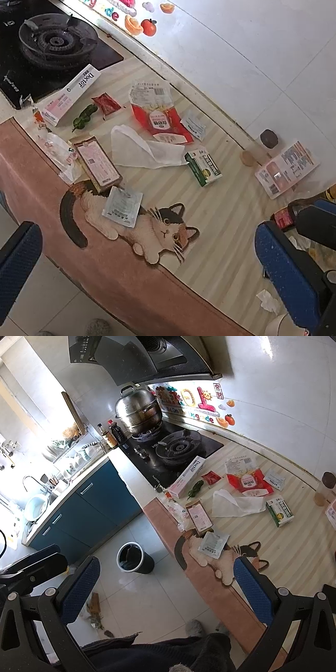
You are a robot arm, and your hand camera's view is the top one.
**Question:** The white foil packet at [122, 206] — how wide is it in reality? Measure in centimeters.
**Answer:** 7.8 cm

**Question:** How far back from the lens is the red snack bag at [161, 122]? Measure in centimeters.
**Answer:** Maybe 75.8 cm.

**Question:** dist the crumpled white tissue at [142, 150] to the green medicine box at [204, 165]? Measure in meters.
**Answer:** 0.190 m or so.

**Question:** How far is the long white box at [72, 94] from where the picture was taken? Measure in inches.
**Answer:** That's 26.4 in.

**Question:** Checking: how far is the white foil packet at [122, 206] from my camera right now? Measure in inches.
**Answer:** Close to 22.4 in.

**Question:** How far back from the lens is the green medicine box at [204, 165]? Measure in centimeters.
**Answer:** Around 72.7 cm.

